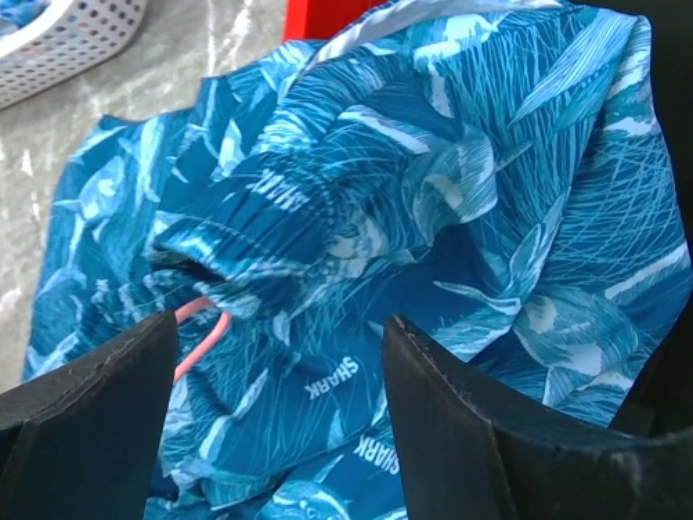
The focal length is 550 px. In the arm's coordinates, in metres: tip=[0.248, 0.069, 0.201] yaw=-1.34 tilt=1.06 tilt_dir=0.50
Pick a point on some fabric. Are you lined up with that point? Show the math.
Fabric: at (453, 166)
Where the gripper would land, going straight down: (374, 326)
Gap right in the image ≈ 0.039 m
Gap up in the image ≈ 0.053 m
Image right, in the arm's axes = (cos(yaw), sin(yaw)) = (cos(-1.34), sin(-1.34)) = (0.229, -0.973)
Image up, in the arm's axes = (-sin(yaw), cos(yaw)) = (0.973, 0.229)
Move = gap right × image right + gap up × image up = 0.039 × (0.229, -0.973) + 0.053 × (0.973, 0.229) = (0.060, -0.026) m
New position = tip + move = (0.248, 0.069) + (0.060, -0.026) = (0.308, 0.043) m
Length of the move = √(0.060² + (-0.026)²) = 0.065 m
Lined up (within 0.02 m)? 0.065 ≥ 0.02, so no
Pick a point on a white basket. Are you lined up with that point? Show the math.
White basket: at (93, 17)
Where the gripper would land, going straight down: (374, 326)
Gap right in the image ≈ -0.219 m
Gap up in the image ≈ 0.219 m
Image right, in the arm's axes = (cos(yaw), sin(yaw)) = (cos(-1.34), sin(-1.34)) = (0.229, -0.973)
Image up, in the arm's axes = (-sin(yaw), cos(yaw)) = (0.973, 0.229)
Move = gap right × image right + gap up × image up = -0.219 × (0.229, -0.973) + 0.219 × (0.973, 0.229) = (0.163, 0.263) m
New position = tip + move = (0.248, 0.069) + (0.163, 0.263) = (0.411, 0.332) m
Length of the move = √(0.163² + 0.263²) = 0.309 m
Lined up (within 0.02 m)? 0.309 ≥ 0.02, so no
